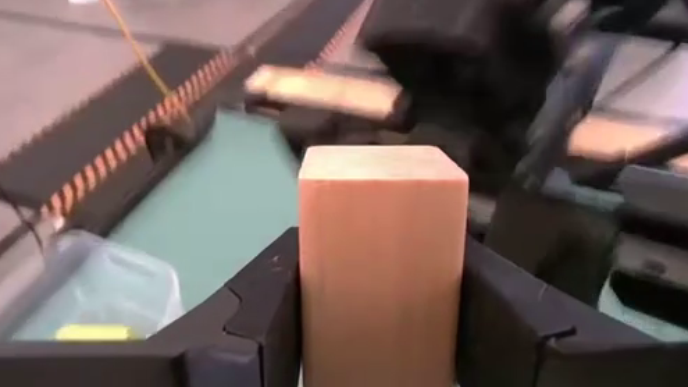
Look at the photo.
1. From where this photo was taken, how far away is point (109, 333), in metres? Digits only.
0.375
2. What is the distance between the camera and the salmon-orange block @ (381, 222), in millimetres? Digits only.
73
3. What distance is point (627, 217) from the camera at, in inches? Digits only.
5.7
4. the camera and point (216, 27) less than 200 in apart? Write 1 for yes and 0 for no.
1
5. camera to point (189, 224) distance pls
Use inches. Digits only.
20.0
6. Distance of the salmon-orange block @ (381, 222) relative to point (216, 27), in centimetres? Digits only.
320.8
